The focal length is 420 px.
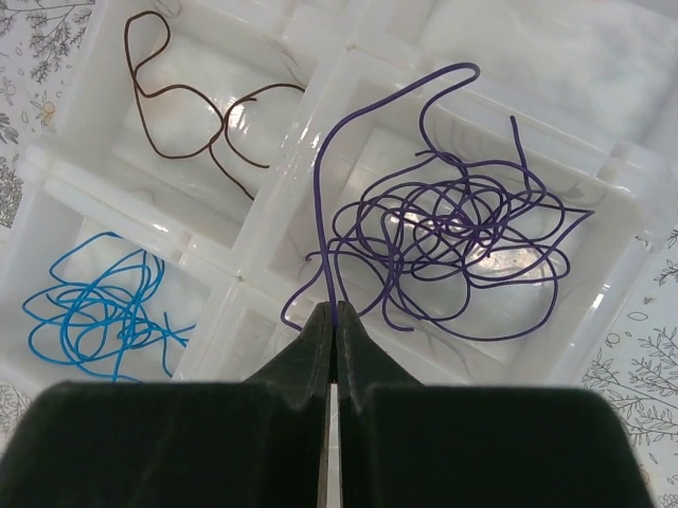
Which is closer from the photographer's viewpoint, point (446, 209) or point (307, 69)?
point (307, 69)

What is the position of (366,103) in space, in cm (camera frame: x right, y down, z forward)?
(1.3, -7.5, 20.0)

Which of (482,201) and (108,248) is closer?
(482,201)

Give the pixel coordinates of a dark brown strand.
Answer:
[221, 122]

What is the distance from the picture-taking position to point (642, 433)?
0.808 feet

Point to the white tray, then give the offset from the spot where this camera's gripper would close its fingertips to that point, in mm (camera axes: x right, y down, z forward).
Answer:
[278, 191], offset (-28, -51, 49)

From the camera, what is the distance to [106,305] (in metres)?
0.277

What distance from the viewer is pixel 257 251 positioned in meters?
0.202

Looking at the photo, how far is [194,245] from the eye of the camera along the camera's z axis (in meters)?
0.207

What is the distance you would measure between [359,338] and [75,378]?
0.227m

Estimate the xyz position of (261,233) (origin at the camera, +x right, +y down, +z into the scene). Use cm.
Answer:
(-3.8, -1.2, 20.1)

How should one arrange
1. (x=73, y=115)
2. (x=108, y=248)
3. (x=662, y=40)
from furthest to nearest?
(x=108, y=248) > (x=73, y=115) > (x=662, y=40)

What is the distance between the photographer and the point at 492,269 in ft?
0.833

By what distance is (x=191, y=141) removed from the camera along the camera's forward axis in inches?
11.26

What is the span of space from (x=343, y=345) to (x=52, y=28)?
0.354 m

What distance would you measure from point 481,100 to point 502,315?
0.133 metres

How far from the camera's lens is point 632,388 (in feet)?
0.808

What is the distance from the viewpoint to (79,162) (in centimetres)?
22.4

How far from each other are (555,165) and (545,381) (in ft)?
0.361
